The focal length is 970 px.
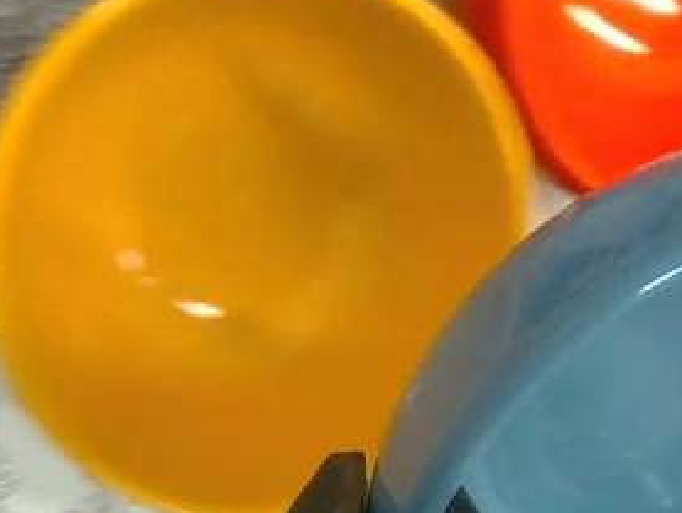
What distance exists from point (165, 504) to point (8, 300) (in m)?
0.05

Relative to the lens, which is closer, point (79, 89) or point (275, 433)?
point (79, 89)

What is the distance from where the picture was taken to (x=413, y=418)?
0.377ft

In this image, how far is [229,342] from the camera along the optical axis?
0.718 feet

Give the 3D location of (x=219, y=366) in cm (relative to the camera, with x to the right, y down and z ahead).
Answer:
(-2.7, 2.5, 21.6)

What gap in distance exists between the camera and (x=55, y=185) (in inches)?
7.24

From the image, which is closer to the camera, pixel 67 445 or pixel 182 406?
pixel 67 445

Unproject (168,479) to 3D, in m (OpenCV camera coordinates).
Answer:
(-0.034, 0.044, 0.187)

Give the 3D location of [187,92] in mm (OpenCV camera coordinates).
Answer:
(-31, -33, 205)

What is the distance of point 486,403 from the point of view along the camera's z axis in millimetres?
100

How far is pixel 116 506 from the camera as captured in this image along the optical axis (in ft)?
0.80

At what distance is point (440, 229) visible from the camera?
0.21 metres

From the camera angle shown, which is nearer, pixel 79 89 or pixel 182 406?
pixel 79 89

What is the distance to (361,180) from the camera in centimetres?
21.9

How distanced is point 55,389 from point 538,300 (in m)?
0.11

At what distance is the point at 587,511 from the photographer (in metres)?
0.16

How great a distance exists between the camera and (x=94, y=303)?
19.9 cm

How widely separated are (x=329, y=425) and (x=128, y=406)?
0.04m

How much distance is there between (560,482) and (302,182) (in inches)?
3.66

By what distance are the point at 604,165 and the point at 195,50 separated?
0.09 meters
